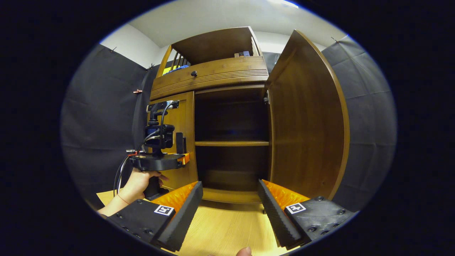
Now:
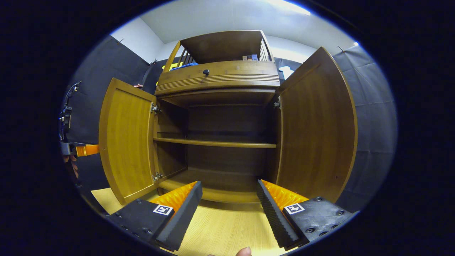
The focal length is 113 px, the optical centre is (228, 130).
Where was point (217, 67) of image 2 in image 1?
[204, 67]
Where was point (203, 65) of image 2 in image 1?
[192, 67]
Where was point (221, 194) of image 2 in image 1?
[220, 193]
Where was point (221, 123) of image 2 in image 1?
[218, 122]
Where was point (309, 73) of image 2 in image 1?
[288, 62]
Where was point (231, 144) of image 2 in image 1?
[223, 143]
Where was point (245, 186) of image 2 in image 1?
[245, 185]
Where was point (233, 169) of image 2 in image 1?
[233, 167]
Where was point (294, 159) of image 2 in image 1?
[284, 156]
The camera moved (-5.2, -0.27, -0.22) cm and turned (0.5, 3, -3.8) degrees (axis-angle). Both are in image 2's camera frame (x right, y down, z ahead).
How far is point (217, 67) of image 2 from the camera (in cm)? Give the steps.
Match in image 1: (204, 67)
Lens distortion: too large to triangulate
Depth ≈ 40.0 cm
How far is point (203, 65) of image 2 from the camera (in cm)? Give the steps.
Match in image 1: (192, 67)
Lens distortion: too large to triangulate
Depth ≈ 41.0 cm
